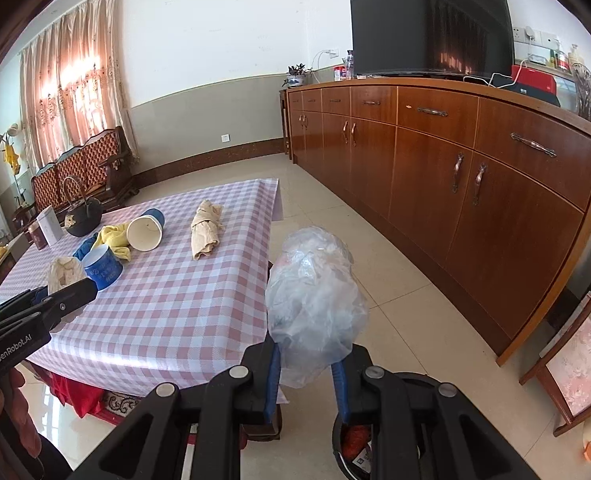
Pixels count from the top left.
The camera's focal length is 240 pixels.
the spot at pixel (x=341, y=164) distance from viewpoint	1.41 meters
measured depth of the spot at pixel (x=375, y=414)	0.06 meters
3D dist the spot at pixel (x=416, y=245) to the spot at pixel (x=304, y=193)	0.95 meters
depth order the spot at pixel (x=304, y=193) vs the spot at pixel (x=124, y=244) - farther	the spot at pixel (x=304, y=193)
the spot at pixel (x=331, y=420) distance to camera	0.50 meters
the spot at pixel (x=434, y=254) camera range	0.83 meters
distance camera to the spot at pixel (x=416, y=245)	0.94 meters
